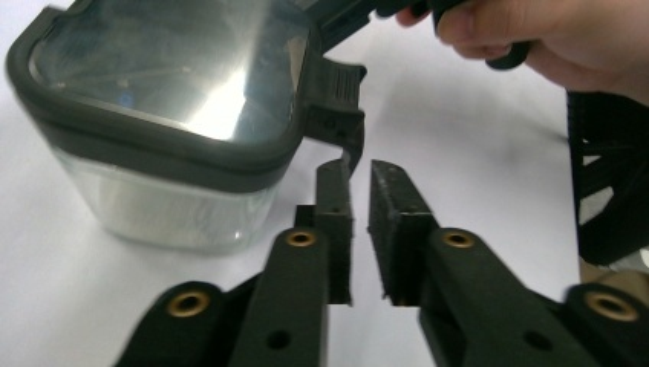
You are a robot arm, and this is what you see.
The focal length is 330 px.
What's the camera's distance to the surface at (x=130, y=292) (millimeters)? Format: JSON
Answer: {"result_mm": 139}
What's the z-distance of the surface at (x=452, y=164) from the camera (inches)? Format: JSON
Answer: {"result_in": 9}
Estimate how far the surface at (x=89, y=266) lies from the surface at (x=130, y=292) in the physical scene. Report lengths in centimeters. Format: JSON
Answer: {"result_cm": 2}
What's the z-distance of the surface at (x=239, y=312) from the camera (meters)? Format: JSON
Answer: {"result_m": 0.07}
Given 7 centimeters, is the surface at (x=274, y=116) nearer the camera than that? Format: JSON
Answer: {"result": false}
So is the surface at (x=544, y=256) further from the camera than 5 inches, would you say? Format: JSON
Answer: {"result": true}
